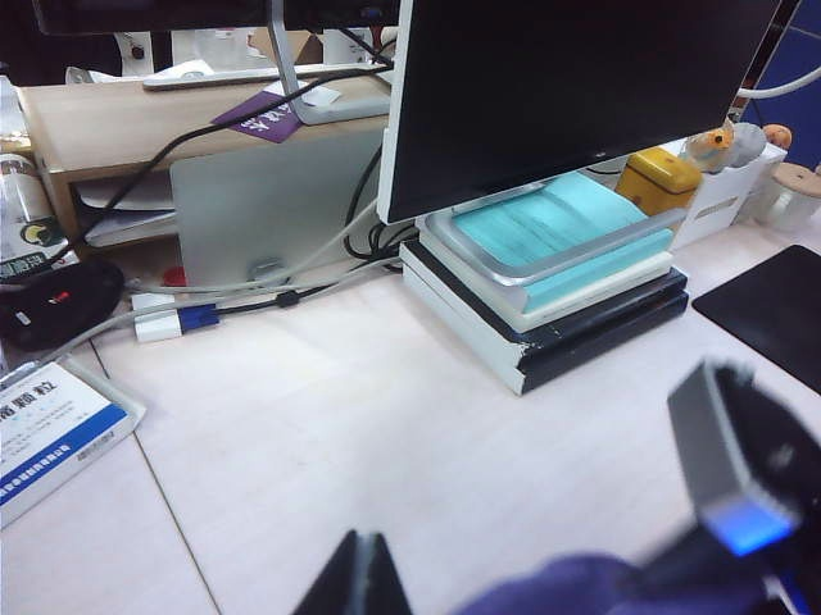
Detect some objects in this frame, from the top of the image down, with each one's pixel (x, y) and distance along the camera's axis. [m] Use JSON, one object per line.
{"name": "computer monitor", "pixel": [490, 100], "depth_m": 0.450}
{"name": "purple card", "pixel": [277, 124], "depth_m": 0.665}
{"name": "wooden monitor stand", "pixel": [78, 132], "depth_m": 0.593}
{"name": "yellow box", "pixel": [654, 180], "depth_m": 0.741}
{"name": "black mouse pad", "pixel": [774, 306], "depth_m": 0.773}
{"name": "black hardcover book", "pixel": [548, 336], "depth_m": 0.587}
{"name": "black hardcover book", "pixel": [541, 368], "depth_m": 0.580}

